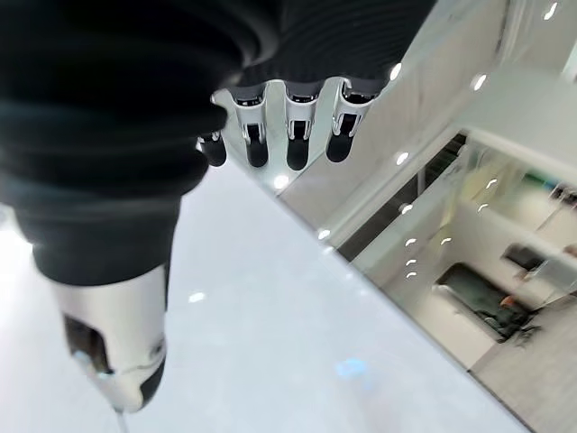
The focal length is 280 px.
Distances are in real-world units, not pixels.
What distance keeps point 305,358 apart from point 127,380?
0.499 metres

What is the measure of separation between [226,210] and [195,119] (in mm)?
609

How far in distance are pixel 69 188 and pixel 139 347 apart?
0.042 m

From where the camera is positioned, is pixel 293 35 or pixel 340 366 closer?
pixel 293 35

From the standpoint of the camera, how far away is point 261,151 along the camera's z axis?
218 millimetres

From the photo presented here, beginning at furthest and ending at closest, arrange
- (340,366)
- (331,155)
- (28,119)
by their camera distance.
(340,366) > (331,155) > (28,119)

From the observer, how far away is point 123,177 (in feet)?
0.161

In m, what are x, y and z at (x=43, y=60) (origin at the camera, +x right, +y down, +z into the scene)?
(-0.031, -0.022, 0.038)

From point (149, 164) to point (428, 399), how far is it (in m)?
0.541

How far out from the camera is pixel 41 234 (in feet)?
0.169

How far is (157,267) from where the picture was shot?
0.067 meters

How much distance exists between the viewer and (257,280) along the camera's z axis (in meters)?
0.580

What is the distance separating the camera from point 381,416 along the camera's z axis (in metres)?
0.451

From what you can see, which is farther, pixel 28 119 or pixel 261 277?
pixel 261 277

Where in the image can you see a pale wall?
[271, 343]

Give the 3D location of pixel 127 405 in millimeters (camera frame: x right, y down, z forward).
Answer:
(-42, 51, 82)

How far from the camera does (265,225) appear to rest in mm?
626

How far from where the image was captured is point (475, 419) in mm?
406
